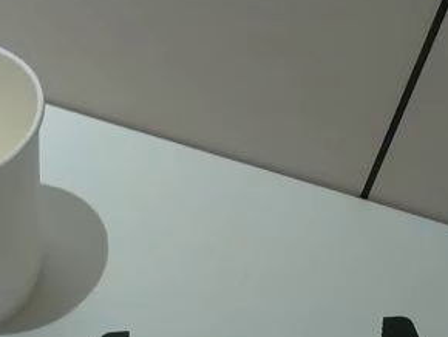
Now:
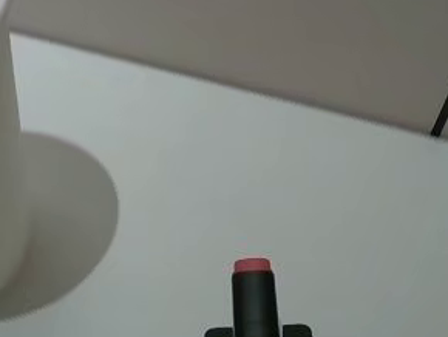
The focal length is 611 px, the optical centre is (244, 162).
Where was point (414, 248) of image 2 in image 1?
[336, 289]
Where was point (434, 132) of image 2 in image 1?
[363, 194]
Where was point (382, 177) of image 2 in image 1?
[317, 230]
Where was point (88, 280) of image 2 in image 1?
[82, 305]
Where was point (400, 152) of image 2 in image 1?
[334, 210]
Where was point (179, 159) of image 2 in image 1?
[158, 210]
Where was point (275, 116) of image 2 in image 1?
[237, 177]
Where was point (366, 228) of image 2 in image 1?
[301, 271]
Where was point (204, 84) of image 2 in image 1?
[181, 148]
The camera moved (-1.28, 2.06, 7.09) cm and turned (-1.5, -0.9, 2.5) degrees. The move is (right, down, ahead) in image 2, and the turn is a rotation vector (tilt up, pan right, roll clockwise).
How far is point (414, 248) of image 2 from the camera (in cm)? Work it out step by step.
Same point in image 1: (336, 289)
Lens distortion: small
Without the rotation = (336, 289) rotated by (1.5, 0.9, -2.5) degrees = (350, 268)
Shift in x = 350 - 414 = -64 px
Pixels from centre = 350 - 244 = 106 px
Depth = (focal length × move right - pixels from centre × move ahead) / shift = (611 × (-1.28) - 106 × 7.09) / (-64) = (-782.08 - 751.54) / (-64) = -1533.62 / (-64) = 24.0 cm
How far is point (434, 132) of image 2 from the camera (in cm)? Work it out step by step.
Same point in image 1: (363, 194)
Lens distortion: small
Without the rotation = (363, 194) rotated by (1.5, 0.9, -2.5) degrees = (374, 173)
Shift in x = 374 - 434 = -60 px
Pixels from centre = 374 - 244 = 130 px
Depth = (focal length × move right - pixels from centre × move ahead) / shift = (611 × (-1.28) - 130 × 7.09) / (-60) = (-782.08 - 921.7) / (-60) = -1703.78 / (-60) = 28.4 cm
